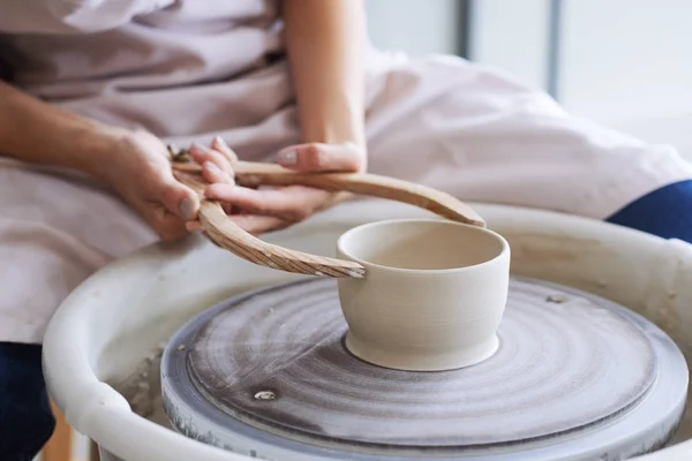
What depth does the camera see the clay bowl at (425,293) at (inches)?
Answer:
32.2 in.
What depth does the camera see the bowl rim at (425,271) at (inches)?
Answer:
32.1 in.
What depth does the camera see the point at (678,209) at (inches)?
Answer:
40.1 in.
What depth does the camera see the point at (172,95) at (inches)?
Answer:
42.9 in.
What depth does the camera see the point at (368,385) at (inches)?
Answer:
32.7 in.
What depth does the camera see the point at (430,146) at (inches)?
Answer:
44.2 in.
